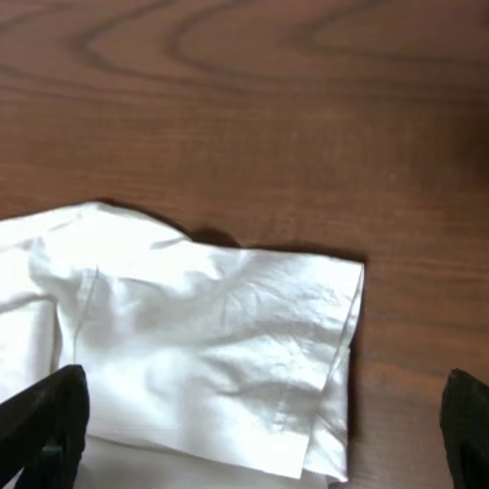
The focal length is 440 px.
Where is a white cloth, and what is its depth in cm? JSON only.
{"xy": [204, 330], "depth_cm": 30.1}
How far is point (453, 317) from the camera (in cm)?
27.0
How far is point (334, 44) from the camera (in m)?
0.322
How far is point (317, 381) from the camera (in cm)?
27.4
